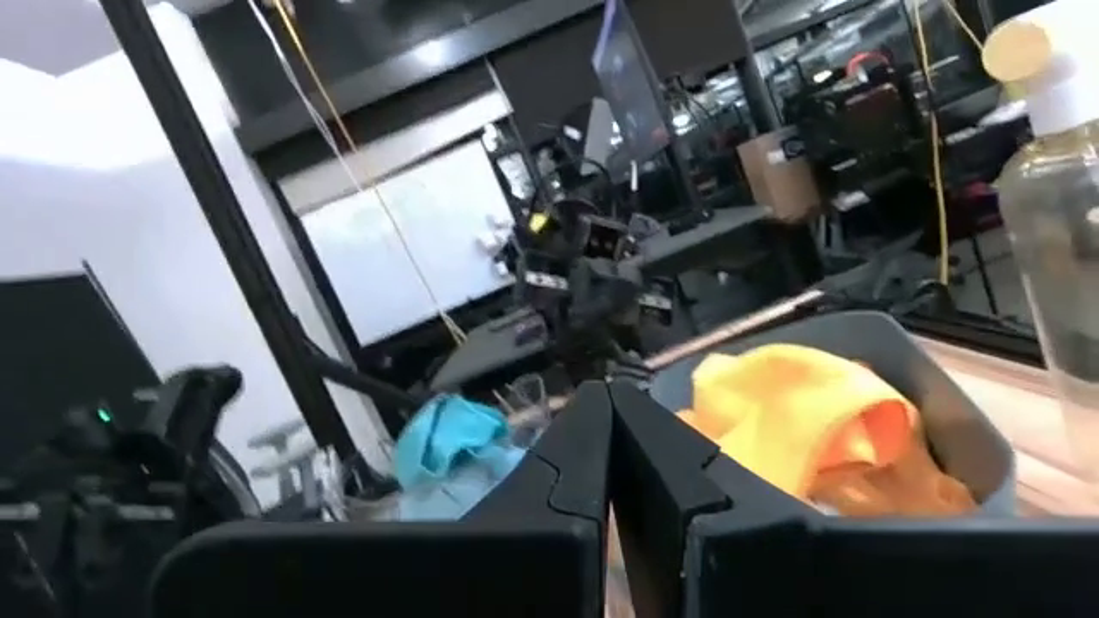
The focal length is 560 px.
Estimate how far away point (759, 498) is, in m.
0.062
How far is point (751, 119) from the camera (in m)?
3.689
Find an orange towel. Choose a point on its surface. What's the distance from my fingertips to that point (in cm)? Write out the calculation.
Where the fingertips would meet: at (614, 405), depth: about 10.9 cm
Orange towel: at (799, 412), depth: about 29.3 cm
Ahead = object depth - fingertip depth = 29.3 - 10.9 = 18.4 cm
Right of the fingertips: about 11.5 cm
Down from the fingertips: about 3.5 cm
Total distance = sqrt(ahead^2 + right^2 + down^2) = sqrt(18.4^2 + 11.5^2 + 3.5^2) = 22.0 cm
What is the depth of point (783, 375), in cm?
31.6
